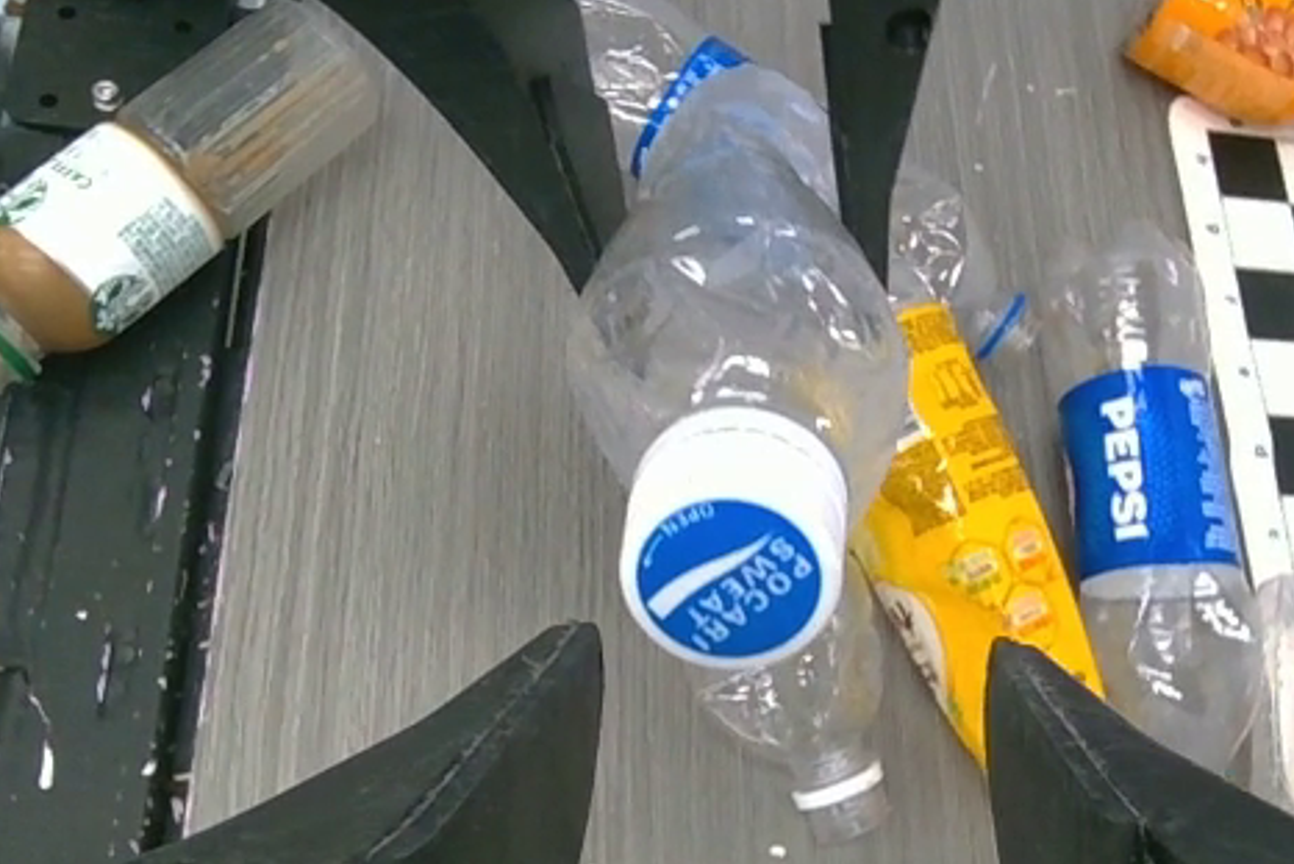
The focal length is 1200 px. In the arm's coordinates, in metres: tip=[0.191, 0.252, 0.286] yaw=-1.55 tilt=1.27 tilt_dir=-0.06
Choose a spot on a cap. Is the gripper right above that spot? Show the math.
Cap: at (740, 498)
Where the gripper would land: (761, 689)
Error right in the picture ≈ -0.008 m
Error up in the picture ≈ 0.020 m
Picture right, in the arm's axes = (cos(yaw), sin(yaw)) = (cos(-1.55), sin(-1.55)) = (0.021, -1.000)
Picture up, in the arm's axes = (-sin(yaw), cos(yaw)) = (1.000, 0.021)
Move = error right × picture right + error up × picture up = -0.008 × (0.021, -1.000) + 0.020 × (1.000, 0.021) = (0.020, 0.008) m
Target = tip + move = (0.191, 0.252) + (0.020, 0.008) = (0.211, 0.260) m
Distance to move = √(0.020² + 0.008²) = 0.022 m
Lined up (within 0.02 m)? 0.022 ≥ 0.02, so no
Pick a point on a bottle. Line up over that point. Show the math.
Bottle: at (120, 218)
Where the gripper would land: (761, 689)
Error right in the picture ≈ -0.169 m
Error up in the picture ≈ 0.194 m
Picture right, in the arm's axes = (cos(yaw), sin(yaw)) = (cos(-1.55), sin(-1.55)) = (0.021, -1.000)
Picture up, in the arm's axes = (-sin(yaw), cos(yaw)) = (1.000, 0.021)
Move = error right × picture right + error up × picture up = -0.169 × (0.021, -1.000) + 0.194 × (1.000, 0.021) = (0.190, 0.173) m
Target = tip + move = (0.191, 0.252) + (0.190, 0.173) = (0.381, 0.425) m
Distance to move = √(0.190² + 0.173²) = 0.257 m
Lined up to begin with (within 0.02 m)? 0.257 ≥ 0.02, so no
